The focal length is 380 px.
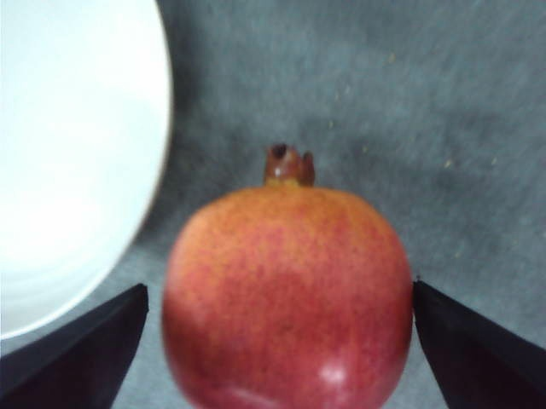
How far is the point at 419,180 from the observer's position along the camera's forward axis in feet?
0.49

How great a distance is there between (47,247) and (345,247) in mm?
140

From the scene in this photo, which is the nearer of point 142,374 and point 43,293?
point 43,293

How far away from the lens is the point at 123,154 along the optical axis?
0.508 ft

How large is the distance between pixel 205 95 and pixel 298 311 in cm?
10.5

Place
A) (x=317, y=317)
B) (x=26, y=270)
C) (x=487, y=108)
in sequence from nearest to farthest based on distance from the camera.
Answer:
(x=317, y=317)
(x=487, y=108)
(x=26, y=270)

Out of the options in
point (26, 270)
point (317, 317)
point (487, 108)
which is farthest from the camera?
point (26, 270)

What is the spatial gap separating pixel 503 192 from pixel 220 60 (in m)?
0.12

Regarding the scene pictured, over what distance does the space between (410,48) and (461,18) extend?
0.02 m

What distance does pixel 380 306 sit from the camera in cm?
9.0

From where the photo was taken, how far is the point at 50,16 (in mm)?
159

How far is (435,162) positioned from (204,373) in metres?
0.11

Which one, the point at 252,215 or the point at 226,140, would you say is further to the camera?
the point at 226,140

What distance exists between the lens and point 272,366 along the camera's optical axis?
0.274 ft

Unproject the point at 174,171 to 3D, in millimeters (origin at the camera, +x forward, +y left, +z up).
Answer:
(163, 45, 13)

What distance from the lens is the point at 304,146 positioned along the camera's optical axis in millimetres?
154

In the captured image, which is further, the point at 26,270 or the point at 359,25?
the point at 26,270

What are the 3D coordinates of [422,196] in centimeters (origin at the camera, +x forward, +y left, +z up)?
(14.9, -5.5, 0.3)

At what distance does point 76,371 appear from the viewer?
0.266 ft

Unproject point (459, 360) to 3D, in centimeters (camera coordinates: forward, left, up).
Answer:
(9.2, -4.2, -3.7)

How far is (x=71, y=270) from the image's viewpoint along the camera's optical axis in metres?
0.16

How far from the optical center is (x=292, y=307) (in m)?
0.09
